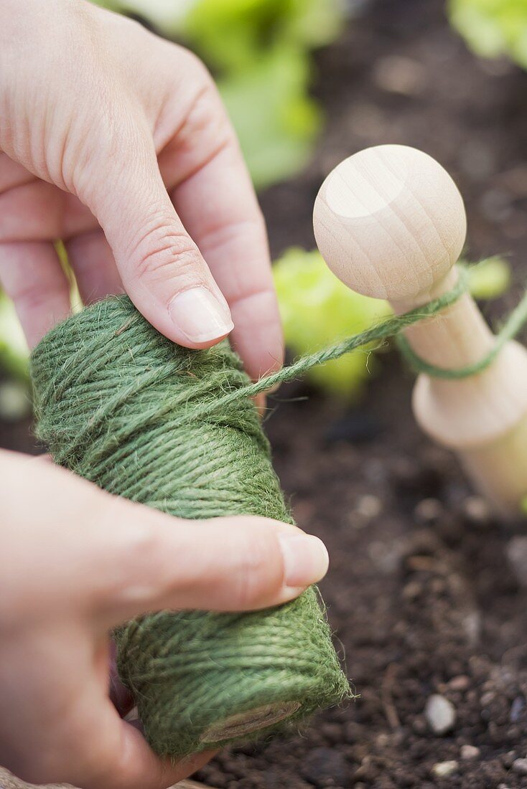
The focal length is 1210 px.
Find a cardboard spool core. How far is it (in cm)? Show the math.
Location: (250, 721)
Edge pixels: (199, 739), (299, 704)
Span in the image = √((299 - 199)² + (739 - 704)²) = 106 px
Real span ≈ 2.6 cm
Depth = focal length · real span / span in the image = 1210 · 2.6 / 106 = 29.7 cm
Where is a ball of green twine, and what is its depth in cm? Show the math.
Location: (182, 473)
Edge pixels: (103, 303), (265, 732)
Span in the image = √((265 - 103)² + (732 - 303)²) = 459 px
Real span ≈ 11.6 cm
Depth = focal length · real span / span in the image = 1210 · 11.6 / 459 = 30.6 cm
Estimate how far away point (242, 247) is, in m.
0.372
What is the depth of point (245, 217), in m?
0.374
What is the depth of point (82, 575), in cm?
26.4
